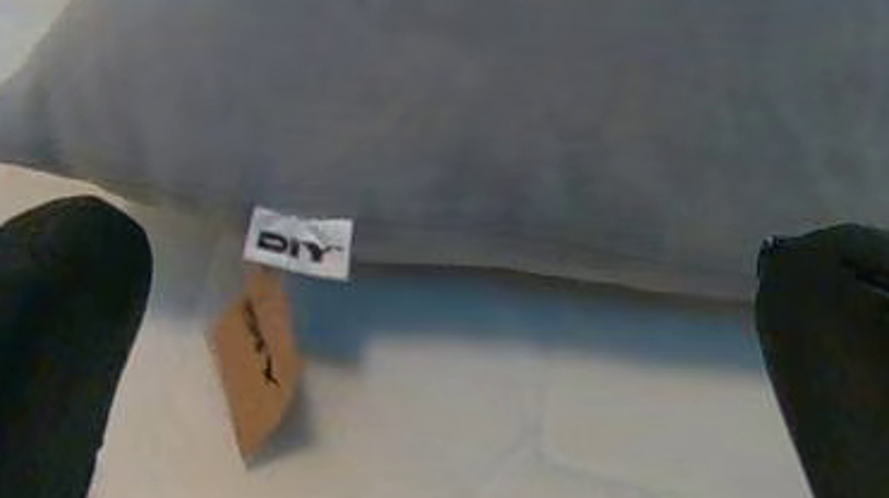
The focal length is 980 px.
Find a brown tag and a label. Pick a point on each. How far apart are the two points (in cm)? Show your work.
Brown tag: at (252, 345), depth ≈ 28.7 cm
Label: at (312, 247), depth ≈ 25.1 cm
Difference across the image ≈ 3.6 cm
Depth difference = 28.7 − 25.1 = 3.6 cm
Distance = √(difference across the image² + depth difference²) = √(3.6² + 3.6²) = 5.1 cm
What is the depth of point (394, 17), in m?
0.23
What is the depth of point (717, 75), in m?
0.24
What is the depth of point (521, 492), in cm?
27.9
